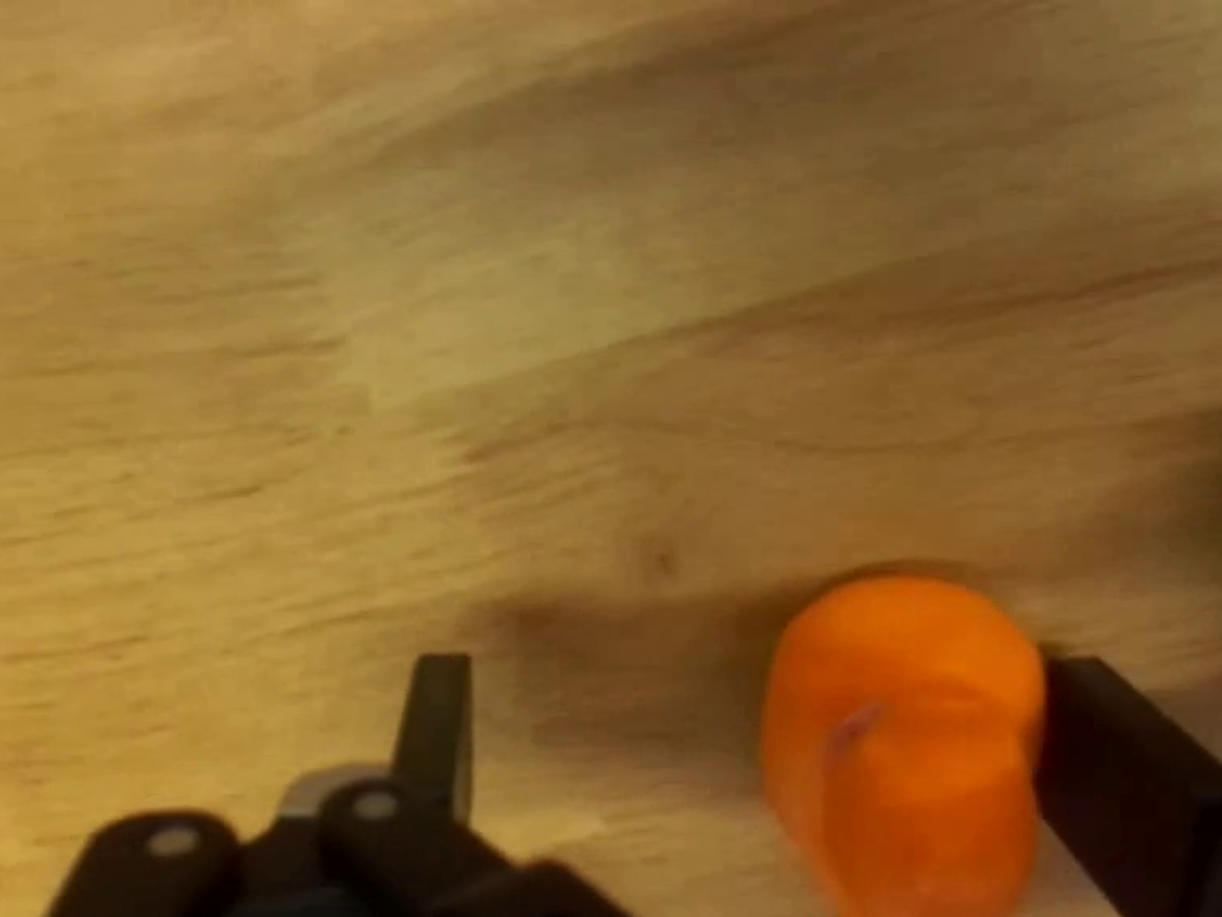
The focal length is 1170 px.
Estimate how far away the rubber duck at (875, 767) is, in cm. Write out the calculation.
Actual size ≈ 3.5 cm
Edges: (759, 760), (1035, 777)
Size in the image = sqrt((1035 - 759)^2 + (777 - 760)^2) = 277 px
Distance = focal length * actual size / size in the image = 1170 * 3.5 / 277 = 14.8 cm
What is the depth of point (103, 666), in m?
0.19
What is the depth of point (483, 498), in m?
0.17
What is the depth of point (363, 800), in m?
0.12
